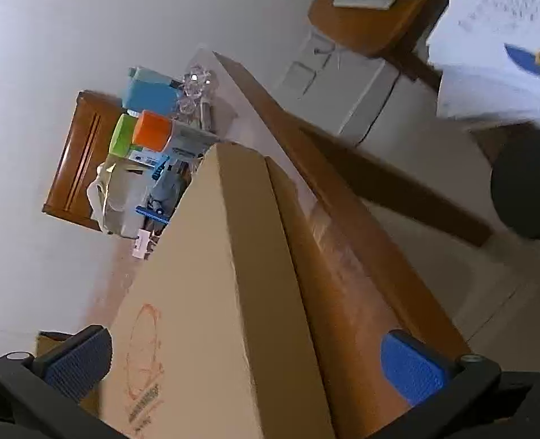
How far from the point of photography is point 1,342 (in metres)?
1.525

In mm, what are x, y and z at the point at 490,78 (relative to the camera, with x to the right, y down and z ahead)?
(231, -147, 382)

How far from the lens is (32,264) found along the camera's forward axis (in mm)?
1333

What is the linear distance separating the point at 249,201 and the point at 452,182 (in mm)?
995

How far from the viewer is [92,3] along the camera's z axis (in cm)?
91.7

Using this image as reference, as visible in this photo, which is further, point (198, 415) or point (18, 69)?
point (18, 69)

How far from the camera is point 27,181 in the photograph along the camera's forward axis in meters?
1.155

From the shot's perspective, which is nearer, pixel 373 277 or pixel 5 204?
pixel 373 277

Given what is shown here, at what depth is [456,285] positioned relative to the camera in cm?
99.6

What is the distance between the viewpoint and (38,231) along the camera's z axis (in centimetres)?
126.5

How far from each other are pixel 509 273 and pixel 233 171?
0.866 m

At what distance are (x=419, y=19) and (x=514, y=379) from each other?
785 mm

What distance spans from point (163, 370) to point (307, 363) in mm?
106

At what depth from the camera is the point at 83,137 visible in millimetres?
1094

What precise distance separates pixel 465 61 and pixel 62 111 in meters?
1.042

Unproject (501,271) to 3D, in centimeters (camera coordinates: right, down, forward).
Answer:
(55.2, 11.8, 89.6)

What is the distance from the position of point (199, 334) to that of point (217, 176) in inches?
3.62

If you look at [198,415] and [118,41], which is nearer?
[198,415]

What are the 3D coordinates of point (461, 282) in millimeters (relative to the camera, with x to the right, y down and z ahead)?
(483, 155, 984)

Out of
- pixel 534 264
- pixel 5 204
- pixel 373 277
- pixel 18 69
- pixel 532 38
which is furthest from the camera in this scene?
pixel 5 204

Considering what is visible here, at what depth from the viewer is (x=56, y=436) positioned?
0.056 meters

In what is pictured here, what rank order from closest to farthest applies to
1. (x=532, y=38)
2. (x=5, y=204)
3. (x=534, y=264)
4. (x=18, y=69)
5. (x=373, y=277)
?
(x=373, y=277), (x=532, y=38), (x=534, y=264), (x=18, y=69), (x=5, y=204)

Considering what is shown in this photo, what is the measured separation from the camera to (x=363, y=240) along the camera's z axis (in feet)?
0.691
